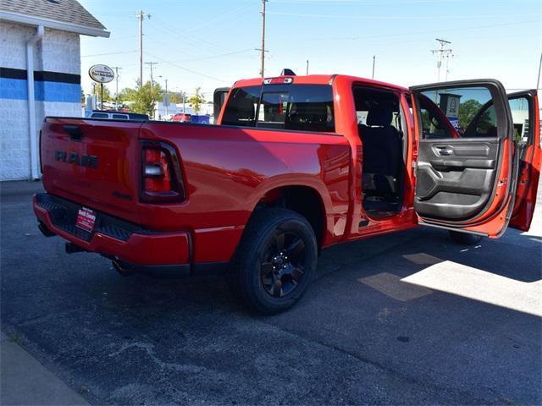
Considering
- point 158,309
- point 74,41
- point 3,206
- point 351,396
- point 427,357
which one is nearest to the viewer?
point 351,396

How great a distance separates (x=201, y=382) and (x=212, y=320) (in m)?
0.89

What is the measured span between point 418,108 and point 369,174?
952 millimetres

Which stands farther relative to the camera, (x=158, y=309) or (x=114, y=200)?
(x=158, y=309)

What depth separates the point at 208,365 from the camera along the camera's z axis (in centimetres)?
293

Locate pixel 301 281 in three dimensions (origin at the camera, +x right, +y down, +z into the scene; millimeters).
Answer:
(260, 660, 3854)

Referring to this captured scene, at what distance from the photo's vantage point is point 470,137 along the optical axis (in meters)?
4.84

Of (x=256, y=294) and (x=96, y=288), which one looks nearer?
(x=256, y=294)

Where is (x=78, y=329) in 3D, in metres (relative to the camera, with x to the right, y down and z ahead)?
(-1.41, 0.93, 3.36)

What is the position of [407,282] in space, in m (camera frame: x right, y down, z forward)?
(1.39, 0.81, 4.66)

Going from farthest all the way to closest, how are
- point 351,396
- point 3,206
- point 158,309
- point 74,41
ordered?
1. point 74,41
2. point 3,206
3. point 158,309
4. point 351,396

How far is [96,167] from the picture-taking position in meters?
3.20

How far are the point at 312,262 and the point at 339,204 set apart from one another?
59cm

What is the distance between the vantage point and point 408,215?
4.95 metres

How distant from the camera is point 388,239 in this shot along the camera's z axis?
6410mm

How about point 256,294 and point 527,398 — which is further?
point 256,294

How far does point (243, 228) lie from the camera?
331cm

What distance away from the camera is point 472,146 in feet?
14.6

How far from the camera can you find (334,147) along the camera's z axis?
3.94m

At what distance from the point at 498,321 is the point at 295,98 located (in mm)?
2791

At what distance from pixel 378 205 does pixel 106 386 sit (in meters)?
3.49

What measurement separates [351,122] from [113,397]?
2.96 m

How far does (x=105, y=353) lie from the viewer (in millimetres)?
3029
